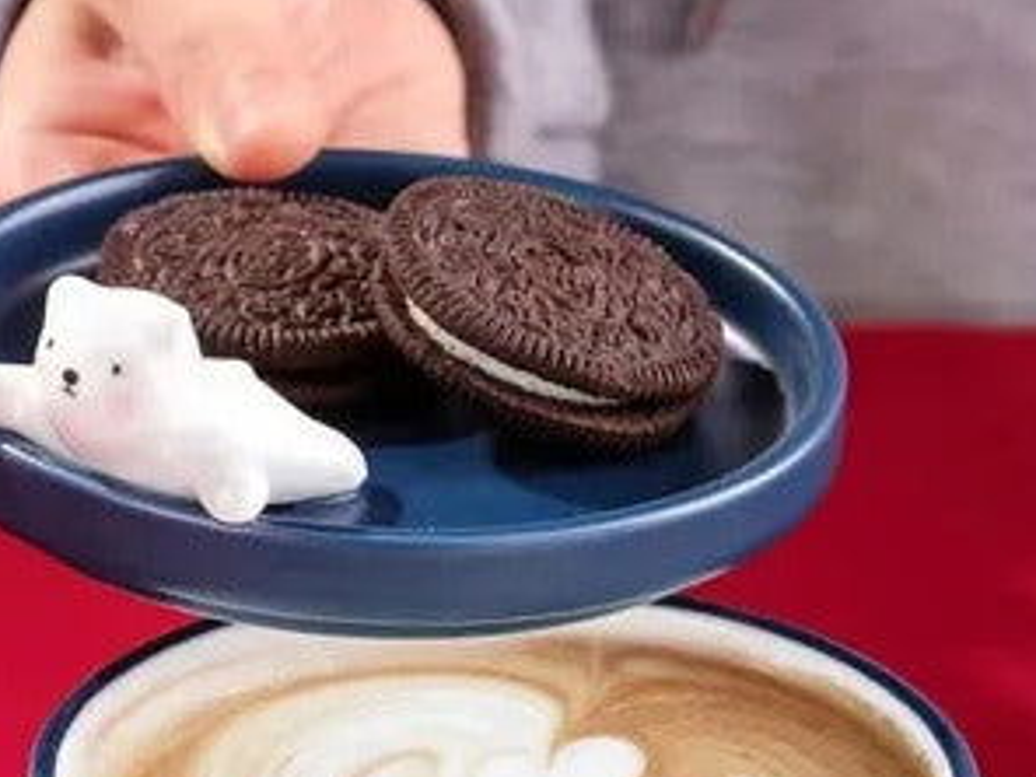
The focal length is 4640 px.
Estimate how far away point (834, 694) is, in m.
0.63
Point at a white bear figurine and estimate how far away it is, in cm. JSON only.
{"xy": [152, 407], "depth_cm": 54.7}
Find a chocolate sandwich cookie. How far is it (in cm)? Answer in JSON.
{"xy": [547, 313], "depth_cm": 59.1}
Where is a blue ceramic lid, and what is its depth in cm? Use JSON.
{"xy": [421, 460], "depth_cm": 58.7}
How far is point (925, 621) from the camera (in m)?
0.78
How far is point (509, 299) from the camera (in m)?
0.59
